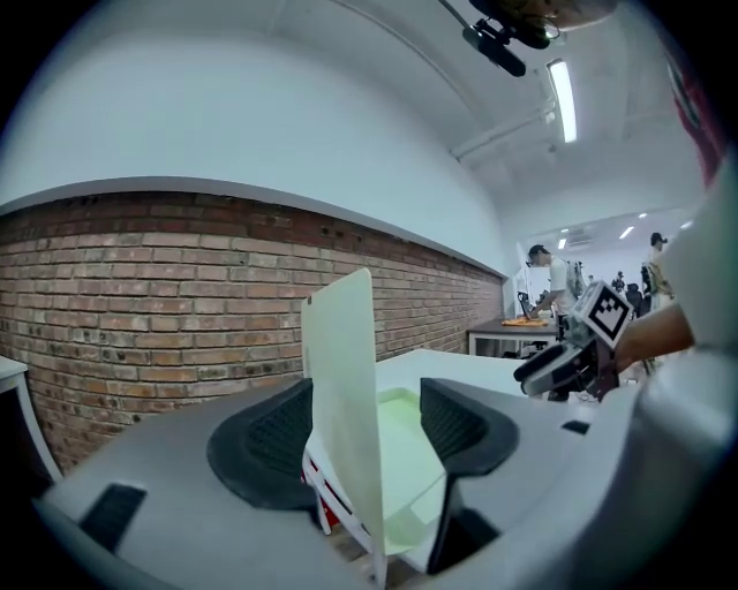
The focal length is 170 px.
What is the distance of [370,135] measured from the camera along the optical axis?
0.869 m

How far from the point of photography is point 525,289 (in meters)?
2.734

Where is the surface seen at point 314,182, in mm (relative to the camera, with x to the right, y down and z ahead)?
(-224, -467, 631)

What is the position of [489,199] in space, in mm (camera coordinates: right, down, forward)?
(2172, -1716, 2531)

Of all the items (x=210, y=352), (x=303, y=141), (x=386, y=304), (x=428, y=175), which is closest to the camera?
(x=210, y=352)

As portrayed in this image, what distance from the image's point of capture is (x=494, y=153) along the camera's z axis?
1835 millimetres

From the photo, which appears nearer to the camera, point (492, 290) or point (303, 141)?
point (303, 141)

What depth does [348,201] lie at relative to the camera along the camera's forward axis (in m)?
0.728

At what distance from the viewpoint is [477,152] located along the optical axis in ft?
5.346

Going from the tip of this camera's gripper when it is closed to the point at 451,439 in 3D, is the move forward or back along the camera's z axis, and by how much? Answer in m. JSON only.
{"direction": "back", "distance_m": 0.053}

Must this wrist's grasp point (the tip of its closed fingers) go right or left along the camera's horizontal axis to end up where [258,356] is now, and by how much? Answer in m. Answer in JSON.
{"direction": "left", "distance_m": 0.424}

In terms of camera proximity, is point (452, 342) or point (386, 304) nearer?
point (386, 304)

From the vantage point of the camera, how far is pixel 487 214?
2211 millimetres

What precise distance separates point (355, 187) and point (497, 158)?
2.847m

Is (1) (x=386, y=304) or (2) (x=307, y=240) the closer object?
(2) (x=307, y=240)

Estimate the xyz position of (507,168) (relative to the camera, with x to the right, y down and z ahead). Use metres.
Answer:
(2.350, -2.136, 2.075)

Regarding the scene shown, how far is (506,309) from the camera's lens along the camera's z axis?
8.848 ft

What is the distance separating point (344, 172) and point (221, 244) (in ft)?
2.040

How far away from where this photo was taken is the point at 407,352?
106.2 cm

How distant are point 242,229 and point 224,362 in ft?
1.672

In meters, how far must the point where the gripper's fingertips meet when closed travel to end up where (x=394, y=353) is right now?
0.942

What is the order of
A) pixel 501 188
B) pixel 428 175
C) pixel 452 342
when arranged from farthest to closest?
pixel 501 188 > pixel 452 342 > pixel 428 175

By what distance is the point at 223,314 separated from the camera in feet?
1.708

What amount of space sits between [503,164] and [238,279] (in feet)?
12.029

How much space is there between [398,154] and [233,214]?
1.096 metres

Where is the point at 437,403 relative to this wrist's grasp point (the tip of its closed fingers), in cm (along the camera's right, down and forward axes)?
(2.4, -0.2, -3.9)

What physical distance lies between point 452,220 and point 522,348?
9.249 feet
